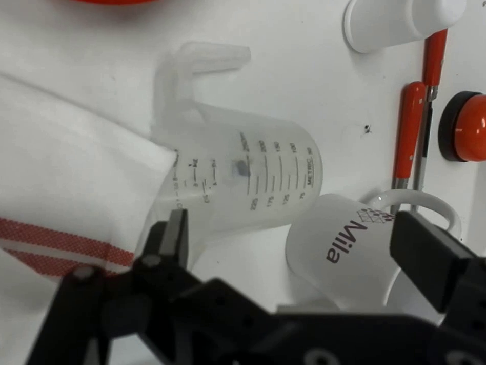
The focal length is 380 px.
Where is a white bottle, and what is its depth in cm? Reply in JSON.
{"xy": [388, 20], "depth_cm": 26.0}
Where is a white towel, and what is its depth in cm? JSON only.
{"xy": [28, 168], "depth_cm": 19.9}
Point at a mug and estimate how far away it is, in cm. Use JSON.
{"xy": [338, 237], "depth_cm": 27.5}
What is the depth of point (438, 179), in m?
0.389
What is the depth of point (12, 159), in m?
0.194
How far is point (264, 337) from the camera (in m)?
0.080
